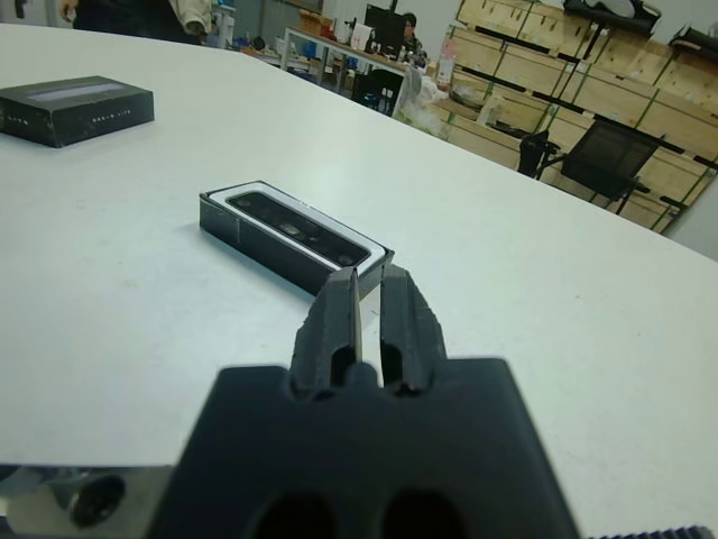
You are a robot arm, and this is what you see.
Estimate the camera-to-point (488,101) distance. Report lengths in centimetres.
Roughly 301.4 cm.
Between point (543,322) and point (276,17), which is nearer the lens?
Point (543,322).
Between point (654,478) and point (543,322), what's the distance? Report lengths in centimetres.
Roughly 10.2 cm.
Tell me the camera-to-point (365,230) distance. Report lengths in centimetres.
Roughly 25.9 cm.
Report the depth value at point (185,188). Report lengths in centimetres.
Roughly 23.0 cm.
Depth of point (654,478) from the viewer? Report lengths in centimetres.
Roughly 14.8 cm.
